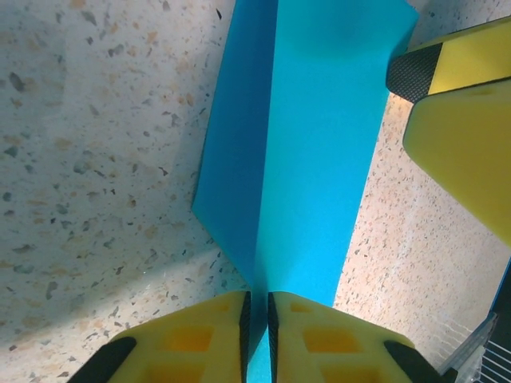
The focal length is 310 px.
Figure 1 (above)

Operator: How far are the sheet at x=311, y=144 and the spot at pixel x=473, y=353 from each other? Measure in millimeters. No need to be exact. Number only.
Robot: 649
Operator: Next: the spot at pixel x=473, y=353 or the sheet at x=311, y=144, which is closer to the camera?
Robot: sheet at x=311, y=144
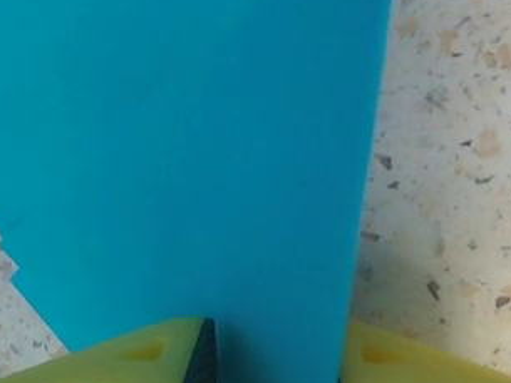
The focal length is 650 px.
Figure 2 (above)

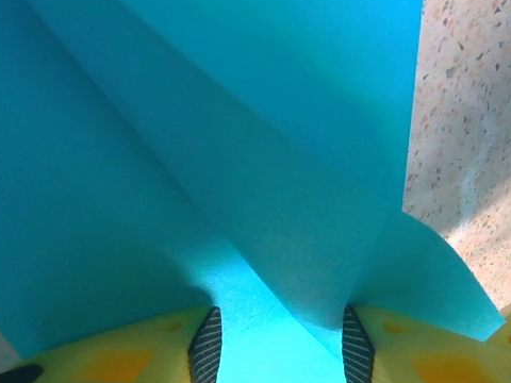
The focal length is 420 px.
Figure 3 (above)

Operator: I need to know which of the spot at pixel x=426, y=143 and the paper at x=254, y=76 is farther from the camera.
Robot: spot at pixel x=426, y=143
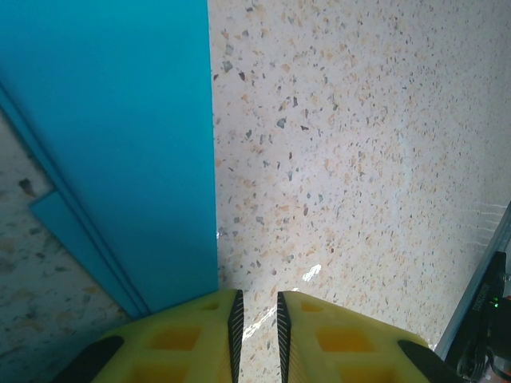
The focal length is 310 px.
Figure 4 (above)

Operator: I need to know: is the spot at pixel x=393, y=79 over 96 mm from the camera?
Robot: Yes
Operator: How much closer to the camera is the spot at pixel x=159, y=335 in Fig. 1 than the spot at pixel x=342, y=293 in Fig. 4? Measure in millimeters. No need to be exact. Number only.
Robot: 80
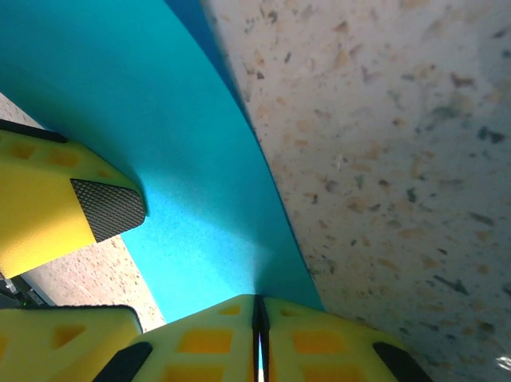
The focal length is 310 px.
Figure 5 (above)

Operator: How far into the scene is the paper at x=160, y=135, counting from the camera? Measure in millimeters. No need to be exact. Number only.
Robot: 85
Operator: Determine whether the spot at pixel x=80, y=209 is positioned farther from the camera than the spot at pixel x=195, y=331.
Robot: Yes
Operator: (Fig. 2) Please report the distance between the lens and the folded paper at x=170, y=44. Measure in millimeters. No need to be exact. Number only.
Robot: 95
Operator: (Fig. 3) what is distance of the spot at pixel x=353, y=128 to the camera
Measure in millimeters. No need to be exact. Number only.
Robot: 93
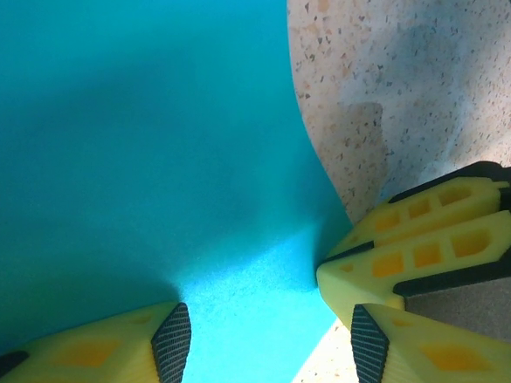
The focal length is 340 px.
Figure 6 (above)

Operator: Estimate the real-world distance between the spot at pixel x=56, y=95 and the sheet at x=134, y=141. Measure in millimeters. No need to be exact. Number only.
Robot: 16
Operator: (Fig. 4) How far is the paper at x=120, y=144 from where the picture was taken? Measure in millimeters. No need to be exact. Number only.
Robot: 69
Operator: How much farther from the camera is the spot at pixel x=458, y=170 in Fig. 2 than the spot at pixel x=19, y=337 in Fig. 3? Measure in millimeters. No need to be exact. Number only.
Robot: 21
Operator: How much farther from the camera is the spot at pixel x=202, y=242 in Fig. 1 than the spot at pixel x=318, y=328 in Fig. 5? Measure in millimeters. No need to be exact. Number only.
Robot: 39
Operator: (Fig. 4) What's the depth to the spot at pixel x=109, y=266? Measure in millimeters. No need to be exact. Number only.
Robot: 70
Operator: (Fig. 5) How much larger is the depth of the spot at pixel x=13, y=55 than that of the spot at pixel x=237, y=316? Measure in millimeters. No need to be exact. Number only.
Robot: 34
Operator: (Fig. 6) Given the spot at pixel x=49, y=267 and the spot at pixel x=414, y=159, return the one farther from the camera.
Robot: spot at pixel x=414, y=159
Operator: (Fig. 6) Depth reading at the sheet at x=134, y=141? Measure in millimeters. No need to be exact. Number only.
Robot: 72
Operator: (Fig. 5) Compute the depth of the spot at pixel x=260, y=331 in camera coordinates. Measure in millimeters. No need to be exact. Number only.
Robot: 80
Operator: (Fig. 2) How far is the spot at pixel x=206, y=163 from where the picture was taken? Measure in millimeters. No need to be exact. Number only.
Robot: 95
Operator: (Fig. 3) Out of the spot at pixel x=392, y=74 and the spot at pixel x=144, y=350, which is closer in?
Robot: spot at pixel x=144, y=350
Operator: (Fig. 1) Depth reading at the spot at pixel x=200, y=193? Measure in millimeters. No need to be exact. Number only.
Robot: 98
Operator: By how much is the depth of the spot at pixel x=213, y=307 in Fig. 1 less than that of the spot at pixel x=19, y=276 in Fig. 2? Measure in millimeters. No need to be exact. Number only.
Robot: 36
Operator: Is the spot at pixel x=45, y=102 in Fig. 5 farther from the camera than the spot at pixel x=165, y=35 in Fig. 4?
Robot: Yes
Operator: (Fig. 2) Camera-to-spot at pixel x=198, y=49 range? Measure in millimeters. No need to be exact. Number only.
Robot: 93
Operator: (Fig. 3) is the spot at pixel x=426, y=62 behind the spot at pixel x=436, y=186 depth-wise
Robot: No
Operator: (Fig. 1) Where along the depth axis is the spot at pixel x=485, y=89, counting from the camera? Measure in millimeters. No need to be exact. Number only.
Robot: 68
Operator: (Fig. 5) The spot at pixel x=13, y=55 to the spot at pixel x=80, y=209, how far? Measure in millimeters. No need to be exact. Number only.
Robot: 59
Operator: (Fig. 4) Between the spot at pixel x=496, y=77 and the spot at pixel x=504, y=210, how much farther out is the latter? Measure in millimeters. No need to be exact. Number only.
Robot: 115
